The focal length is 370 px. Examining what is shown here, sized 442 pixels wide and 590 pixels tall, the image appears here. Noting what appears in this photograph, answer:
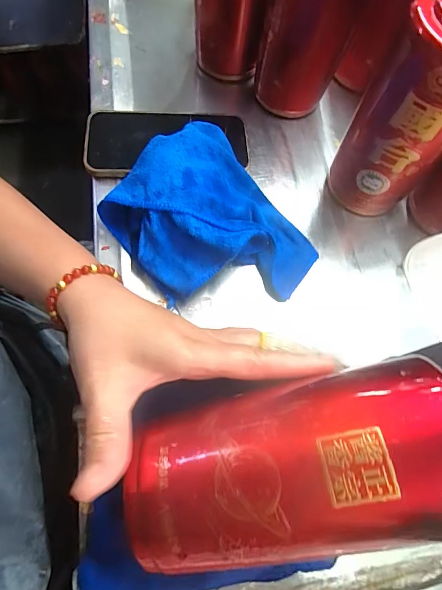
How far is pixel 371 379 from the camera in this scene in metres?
0.20

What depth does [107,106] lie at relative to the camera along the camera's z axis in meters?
0.38

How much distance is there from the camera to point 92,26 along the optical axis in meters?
0.41

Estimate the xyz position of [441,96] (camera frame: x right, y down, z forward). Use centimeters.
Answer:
(13.8, -12.6, 22.5)

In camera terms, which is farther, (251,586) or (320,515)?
(251,586)

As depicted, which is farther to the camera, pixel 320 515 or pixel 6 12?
pixel 6 12

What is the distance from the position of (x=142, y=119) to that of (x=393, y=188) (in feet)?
0.82

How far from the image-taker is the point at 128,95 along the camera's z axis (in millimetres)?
392

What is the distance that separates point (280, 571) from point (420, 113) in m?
0.31

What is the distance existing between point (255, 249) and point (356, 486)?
205 mm

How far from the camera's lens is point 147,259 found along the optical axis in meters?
0.31

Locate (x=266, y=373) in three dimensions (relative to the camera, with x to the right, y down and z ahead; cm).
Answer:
(2.7, 4.3, 22.1)

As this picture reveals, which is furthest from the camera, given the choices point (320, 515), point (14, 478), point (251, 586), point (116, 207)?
point (116, 207)

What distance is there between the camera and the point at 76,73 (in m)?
0.87

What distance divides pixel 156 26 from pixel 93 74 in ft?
0.43

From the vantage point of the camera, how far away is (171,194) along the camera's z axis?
29.4 cm

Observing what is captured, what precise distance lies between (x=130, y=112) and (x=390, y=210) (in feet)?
0.93

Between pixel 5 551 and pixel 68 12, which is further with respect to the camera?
pixel 68 12

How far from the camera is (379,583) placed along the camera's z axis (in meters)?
0.27

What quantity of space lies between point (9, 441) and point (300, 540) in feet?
0.56

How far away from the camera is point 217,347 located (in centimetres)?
22.2

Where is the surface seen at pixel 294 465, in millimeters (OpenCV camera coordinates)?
(33, 75, 175)

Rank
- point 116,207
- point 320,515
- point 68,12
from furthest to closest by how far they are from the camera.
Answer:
1. point 68,12
2. point 116,207
3. point 320,515
